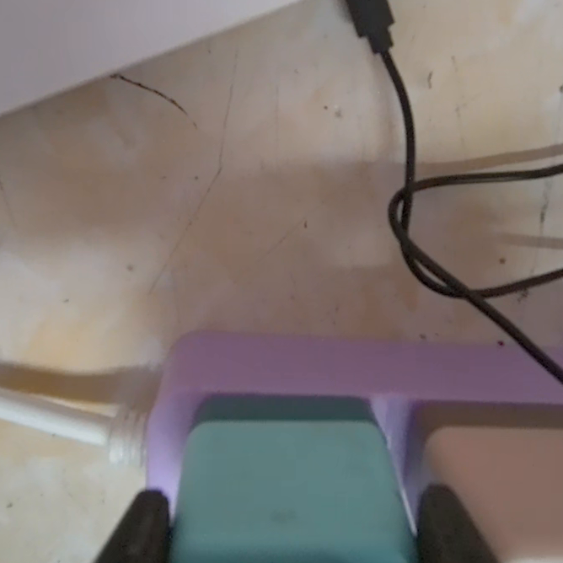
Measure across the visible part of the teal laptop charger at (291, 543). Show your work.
Real size ≈ 3.7 cm
Edge pixels: (171, 542), (414, 546)
Size in the image = √((414 − 171)² + (546 − 542)²) = 243 px
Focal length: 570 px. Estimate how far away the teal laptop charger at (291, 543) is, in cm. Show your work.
Depth = focal length × real size ÷ size in the image = 570 × 3.7 ÷ 243 = 8.7 cm
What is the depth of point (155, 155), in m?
0.148
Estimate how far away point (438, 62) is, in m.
0.149
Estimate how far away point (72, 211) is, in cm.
14.9
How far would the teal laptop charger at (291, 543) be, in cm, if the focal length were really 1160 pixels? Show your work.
Depth = focal length × real size ÷ size in the image = 1160 × 3.7 ÷ 243 = 17.7 cm
